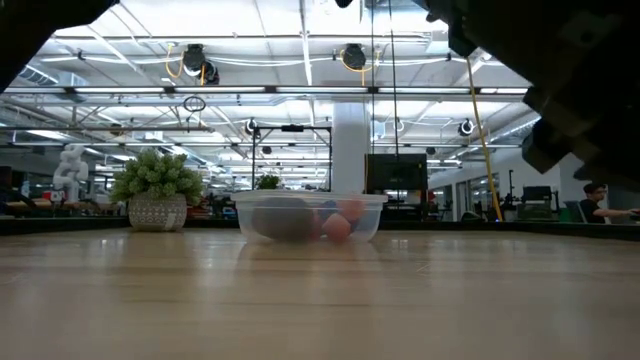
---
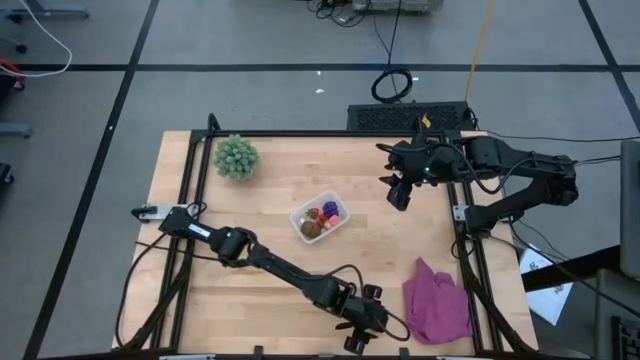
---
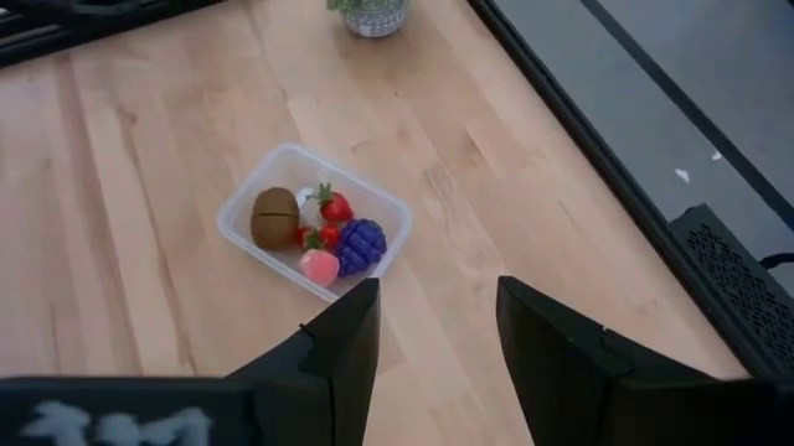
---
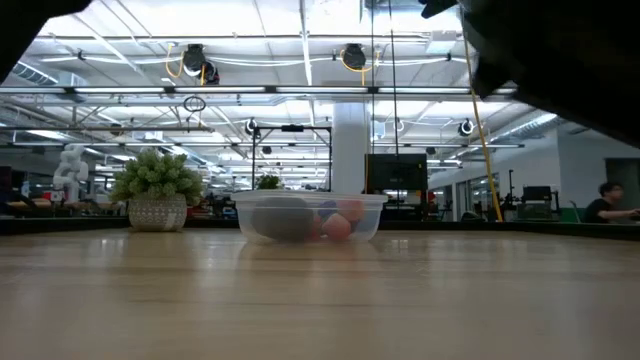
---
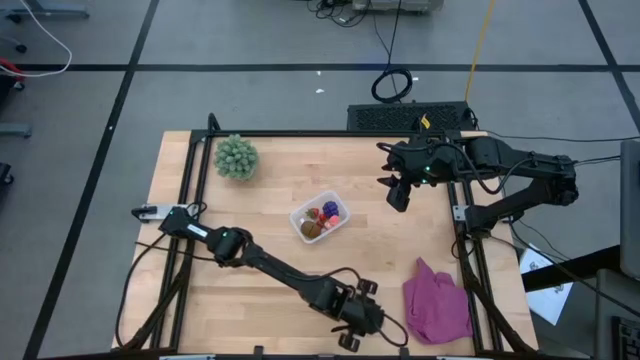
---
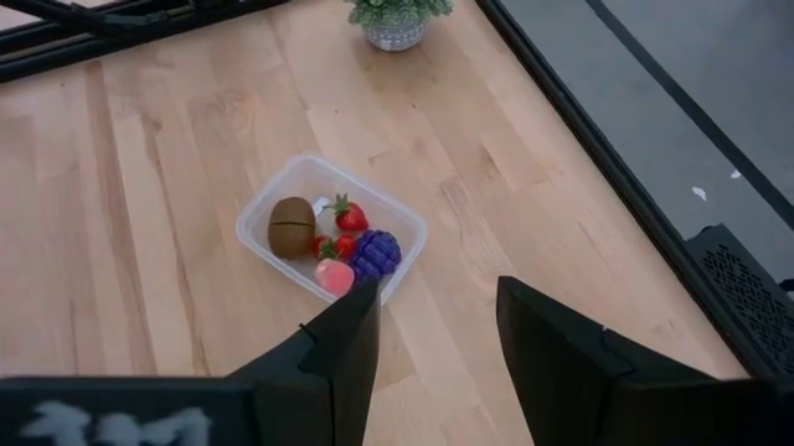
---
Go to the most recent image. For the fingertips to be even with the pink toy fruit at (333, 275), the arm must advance 0.245 m.
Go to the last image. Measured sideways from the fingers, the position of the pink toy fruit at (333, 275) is 0.073 m to the left.
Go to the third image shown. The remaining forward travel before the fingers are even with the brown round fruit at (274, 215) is 0.279 m.
